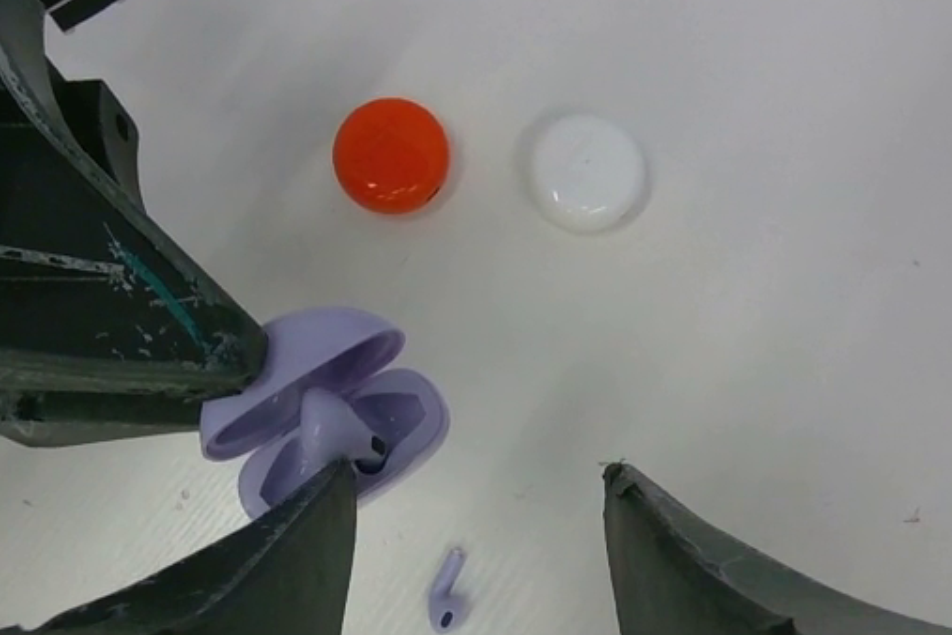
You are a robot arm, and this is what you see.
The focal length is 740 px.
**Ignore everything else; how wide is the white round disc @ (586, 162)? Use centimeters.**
4.6 centimeters.

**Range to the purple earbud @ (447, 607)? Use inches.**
11.4 inches.

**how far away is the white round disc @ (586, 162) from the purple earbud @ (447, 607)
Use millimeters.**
188 millimeters.

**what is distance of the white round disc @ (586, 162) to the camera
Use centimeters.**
29.8 centimeters.

